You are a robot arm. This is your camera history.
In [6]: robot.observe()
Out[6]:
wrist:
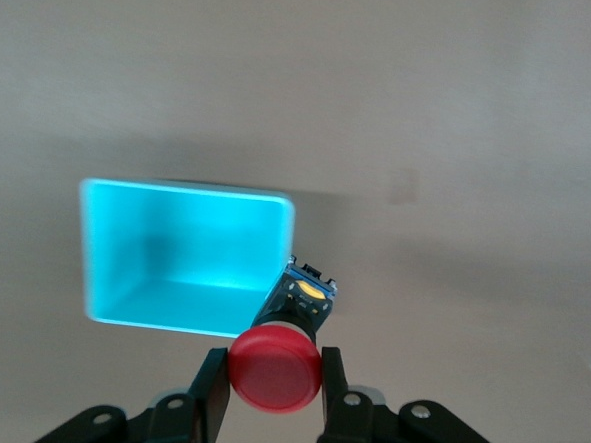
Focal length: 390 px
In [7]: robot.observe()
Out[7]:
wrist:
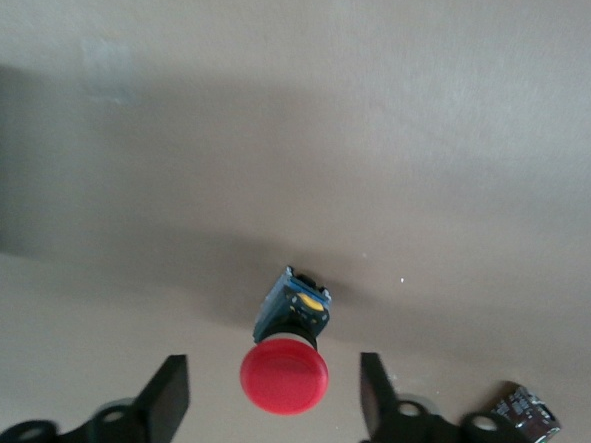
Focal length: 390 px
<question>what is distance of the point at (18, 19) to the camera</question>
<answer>By my estimate, the point at (18, 19) is 20.0cm from the camera.</answer>
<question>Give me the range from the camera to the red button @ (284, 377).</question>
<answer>The camera is separated from the red button @ (284, 377) by 16.8cm.</answer>
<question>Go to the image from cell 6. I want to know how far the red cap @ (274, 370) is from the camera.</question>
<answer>The range from the camera to the red cap @ (274, 370) is 14.9cm.</answer>
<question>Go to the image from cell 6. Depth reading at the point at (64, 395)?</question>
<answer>By my estimate, the point at (64, 395) is 39.5cm from the camera.</answer>
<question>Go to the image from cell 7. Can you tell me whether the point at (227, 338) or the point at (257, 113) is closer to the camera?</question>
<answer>Comparing the point at (227, 338) with the point at (257, 113), the nearer to the camera is the point at (257, 113).</answer>
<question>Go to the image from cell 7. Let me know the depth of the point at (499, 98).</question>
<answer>The camera is separated from the point at (499, 98) by 20.0cm.</answer>
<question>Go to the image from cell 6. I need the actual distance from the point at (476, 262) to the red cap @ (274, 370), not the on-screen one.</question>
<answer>The distance separating the point at (476, 262) and the red cap @ (274, 370) is roughly 25.0cm.</answer>
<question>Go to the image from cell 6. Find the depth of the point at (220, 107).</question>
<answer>From where the picture was taken, the point at (220, 107) is about 32.0cm away.</answer>
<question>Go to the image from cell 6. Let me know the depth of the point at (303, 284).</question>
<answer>The scene depth at the point at (303, 284) is 18.8cm.</answer>
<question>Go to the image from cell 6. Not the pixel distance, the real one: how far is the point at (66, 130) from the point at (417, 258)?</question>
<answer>A straight line from the point at (66, 130) to the point at (417, 258) would be 32.3cm long.</answer>
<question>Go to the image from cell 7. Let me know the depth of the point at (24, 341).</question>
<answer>Measured from the camera, the point at (24, 341) is 26.2cm away.</answer>
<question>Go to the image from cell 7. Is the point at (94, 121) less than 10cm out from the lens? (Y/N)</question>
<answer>N</answer>
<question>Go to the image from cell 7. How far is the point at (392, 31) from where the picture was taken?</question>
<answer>By my estimate, the point at (392, 31) is 19.3cm from the camera.</answer>
